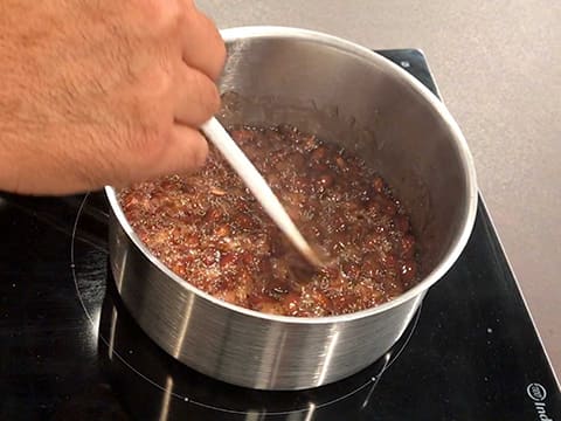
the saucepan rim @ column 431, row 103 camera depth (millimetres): 723
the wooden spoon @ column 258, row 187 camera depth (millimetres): 669
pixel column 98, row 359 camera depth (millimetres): 673
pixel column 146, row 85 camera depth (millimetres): 574
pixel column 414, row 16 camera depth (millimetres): 920
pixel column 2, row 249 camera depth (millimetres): 703
